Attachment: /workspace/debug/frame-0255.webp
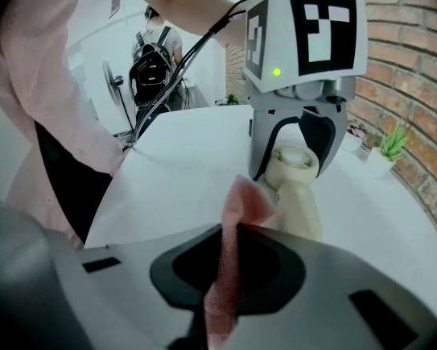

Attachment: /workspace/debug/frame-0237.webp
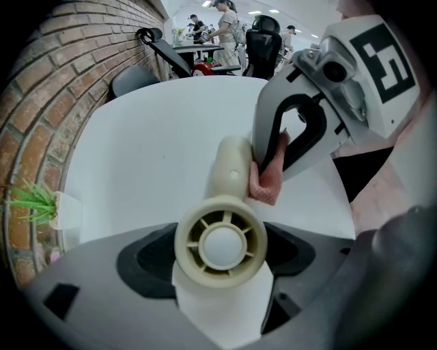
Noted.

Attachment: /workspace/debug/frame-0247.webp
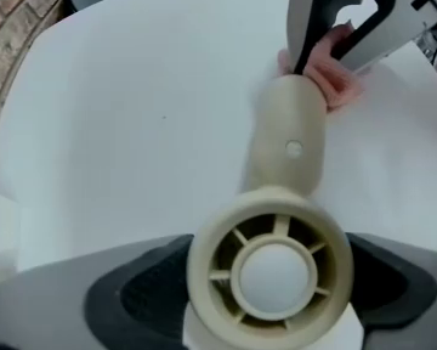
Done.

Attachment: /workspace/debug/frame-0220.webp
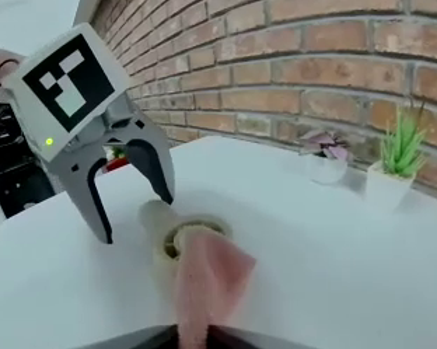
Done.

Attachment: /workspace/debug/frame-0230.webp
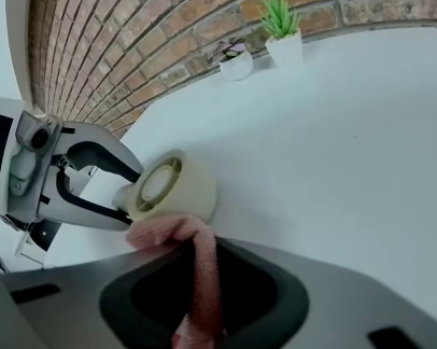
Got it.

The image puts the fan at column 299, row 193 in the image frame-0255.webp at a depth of 11.1 cm.
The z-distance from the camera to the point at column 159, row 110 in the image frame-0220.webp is 85.1 cm.
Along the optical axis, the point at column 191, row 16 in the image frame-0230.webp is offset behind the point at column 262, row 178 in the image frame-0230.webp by 12.1 cm.
